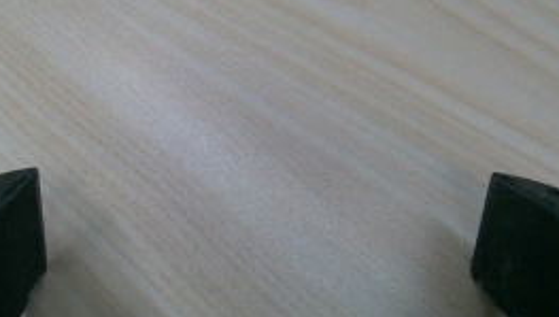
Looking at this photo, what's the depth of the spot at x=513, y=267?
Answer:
About 8.3 centimeters.
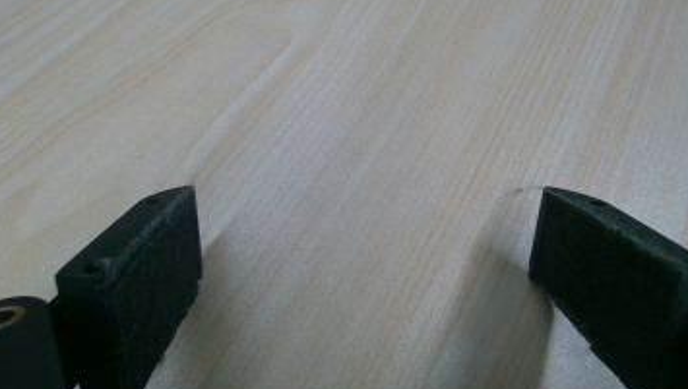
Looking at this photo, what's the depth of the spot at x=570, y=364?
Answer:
About 9.5 centimeters.
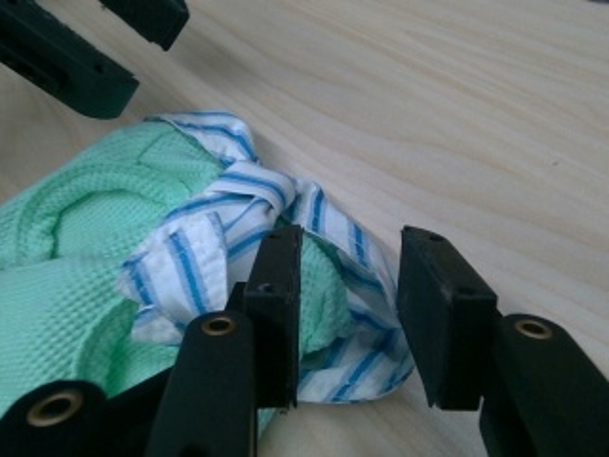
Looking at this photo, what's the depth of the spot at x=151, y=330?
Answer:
About 10.2 centimeters.
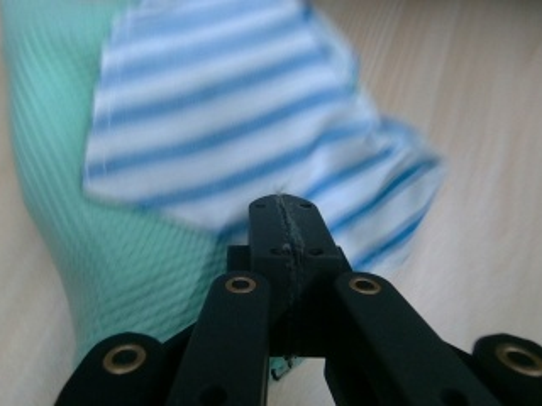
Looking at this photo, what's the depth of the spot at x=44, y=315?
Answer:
About 11.7 centimeters.
